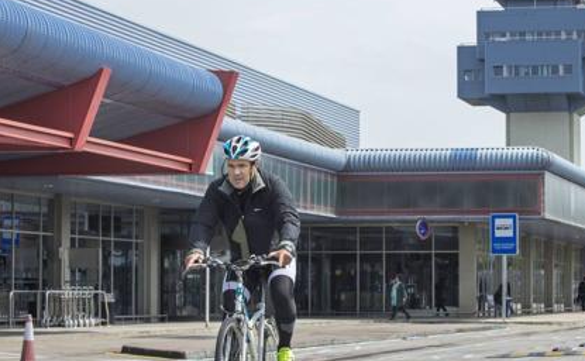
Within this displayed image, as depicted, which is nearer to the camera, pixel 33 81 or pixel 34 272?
pixel 33 81

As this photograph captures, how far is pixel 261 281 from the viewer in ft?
34.4

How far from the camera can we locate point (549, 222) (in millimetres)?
55172

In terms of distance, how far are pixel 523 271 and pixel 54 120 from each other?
1475 inches

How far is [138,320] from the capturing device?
4530 cm

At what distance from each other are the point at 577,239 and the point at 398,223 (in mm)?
19492

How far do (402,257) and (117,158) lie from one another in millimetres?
24947

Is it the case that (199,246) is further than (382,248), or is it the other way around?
(382,248)

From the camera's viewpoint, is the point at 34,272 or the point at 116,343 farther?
the point at 34,272

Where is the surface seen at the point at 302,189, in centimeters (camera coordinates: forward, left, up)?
(5082, -35, -32)

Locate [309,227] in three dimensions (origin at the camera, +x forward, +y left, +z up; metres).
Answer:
(56.59, -0.66, -1.84)

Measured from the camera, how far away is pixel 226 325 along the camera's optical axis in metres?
9.89

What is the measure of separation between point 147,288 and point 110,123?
11.4 metres

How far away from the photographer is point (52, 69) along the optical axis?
28.5m

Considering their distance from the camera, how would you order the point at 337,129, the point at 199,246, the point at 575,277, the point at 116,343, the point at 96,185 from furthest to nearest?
the point at 575,277
the point at 337,129
the point at 96,185
the point at 116,343
the point at 199,246

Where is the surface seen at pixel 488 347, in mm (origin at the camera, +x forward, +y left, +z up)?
(27655, -3743, -3192)

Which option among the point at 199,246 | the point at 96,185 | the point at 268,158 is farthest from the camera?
the point at 268,158

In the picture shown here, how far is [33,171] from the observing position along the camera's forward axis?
33827 millimetres

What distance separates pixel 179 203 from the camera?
4437 cm

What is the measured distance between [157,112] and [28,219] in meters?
6.27

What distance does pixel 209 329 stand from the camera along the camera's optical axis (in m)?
35.6

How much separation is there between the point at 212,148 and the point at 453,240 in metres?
21.7

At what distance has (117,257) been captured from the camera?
1733 inches
